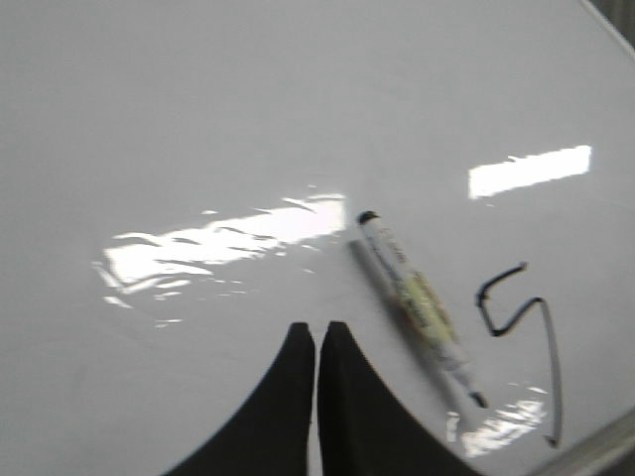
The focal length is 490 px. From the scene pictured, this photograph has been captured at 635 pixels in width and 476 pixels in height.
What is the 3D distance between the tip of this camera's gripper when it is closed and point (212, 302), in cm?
17.3

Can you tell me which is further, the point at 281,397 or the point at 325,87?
the point at 325,87

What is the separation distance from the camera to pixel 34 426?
22.3cm

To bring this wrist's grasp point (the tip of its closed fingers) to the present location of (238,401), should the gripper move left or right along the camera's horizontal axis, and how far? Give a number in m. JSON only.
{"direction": "left", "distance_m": 0.041}

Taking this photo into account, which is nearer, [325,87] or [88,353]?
[88,353]

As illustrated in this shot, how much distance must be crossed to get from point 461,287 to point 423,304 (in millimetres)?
61

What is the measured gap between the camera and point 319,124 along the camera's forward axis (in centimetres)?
37.6

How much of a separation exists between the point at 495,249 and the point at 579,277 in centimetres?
7.5

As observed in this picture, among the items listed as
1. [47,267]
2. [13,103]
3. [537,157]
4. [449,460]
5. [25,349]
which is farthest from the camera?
[537,157]

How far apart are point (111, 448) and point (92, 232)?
114mm

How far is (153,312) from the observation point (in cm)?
26.5

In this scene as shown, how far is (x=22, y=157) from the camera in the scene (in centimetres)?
28.4

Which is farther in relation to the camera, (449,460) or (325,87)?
(325,87)

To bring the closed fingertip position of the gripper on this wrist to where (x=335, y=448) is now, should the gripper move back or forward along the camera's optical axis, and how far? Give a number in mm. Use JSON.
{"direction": "back", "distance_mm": 41}

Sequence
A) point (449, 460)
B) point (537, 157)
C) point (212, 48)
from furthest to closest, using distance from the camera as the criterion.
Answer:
1. point (537, 157)
2. point (212, 48)
3. point (449, 460)

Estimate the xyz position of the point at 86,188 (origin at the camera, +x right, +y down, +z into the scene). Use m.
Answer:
(-0.135, -0.017, 0.287)

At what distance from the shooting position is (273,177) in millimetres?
337

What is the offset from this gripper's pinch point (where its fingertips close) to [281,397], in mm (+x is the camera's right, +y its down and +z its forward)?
(-6, -4, -37)

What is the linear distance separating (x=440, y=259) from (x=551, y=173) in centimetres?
16.7

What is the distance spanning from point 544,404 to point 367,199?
175 mm

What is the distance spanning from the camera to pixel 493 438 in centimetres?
29.1

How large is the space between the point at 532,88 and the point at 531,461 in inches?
13.98

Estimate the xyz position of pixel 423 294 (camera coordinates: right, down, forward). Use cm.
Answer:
(6.4, 4.6, 29.9)

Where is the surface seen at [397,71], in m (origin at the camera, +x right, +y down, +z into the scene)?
(0.071, -0.131, 0.439)

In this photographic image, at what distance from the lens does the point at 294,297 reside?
29.7cm

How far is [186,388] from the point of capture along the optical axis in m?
0.25

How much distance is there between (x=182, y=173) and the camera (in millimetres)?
314
